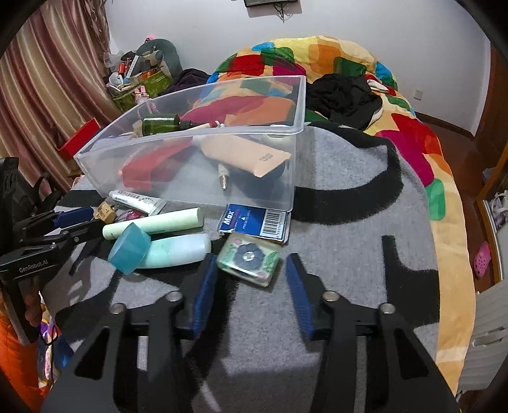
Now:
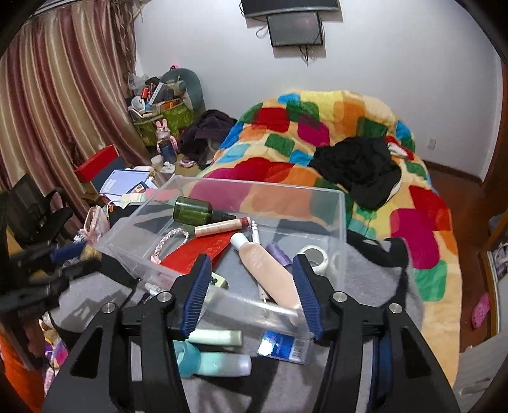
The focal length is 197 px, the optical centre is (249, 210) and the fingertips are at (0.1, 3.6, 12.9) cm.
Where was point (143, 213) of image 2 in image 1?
[113, 133]
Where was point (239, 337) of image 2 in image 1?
[197, 216]
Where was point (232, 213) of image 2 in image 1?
[200, 121]
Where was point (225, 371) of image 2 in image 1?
[176, 256]
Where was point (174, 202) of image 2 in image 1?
[142, 120]
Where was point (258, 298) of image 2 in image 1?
[219, 177]
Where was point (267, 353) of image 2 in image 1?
[230, 229]
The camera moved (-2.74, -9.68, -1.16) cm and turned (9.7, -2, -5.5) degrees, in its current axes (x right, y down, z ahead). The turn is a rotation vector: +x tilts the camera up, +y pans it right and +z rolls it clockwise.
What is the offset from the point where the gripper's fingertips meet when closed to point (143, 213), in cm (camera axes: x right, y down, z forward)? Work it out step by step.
In image 1: (113, 133)
Lens distortion: too large to triangulate
Estimated depth ≈ 24.5 cm
Right of the camera ≈ -14.8 cm
Down from the camera ≈ 0.3 cm
Offset = (right, down, depth) - fingertips = (-14.8, 0.3, 24.5) - (0.1, 3.6, 12.9) = (-14.9, -3.3, 11.6) cm
Between the fingers? no
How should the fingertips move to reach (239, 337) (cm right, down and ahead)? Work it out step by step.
In image 1: (197, 216)
Lens distortion: too large to triangulate
Estimated depth ≈ 15.8 cm
Right of the camera ≈ -0.9 cm
Down from the camera ≈ 12.0 cm
Offset = (right, down, depth) - fingertips = (-0.9, 12.0, 15.8) - (0.1, 3.6, 12.9) = (-1.0, 8.4, 2.9) cm
Between the fingers? no
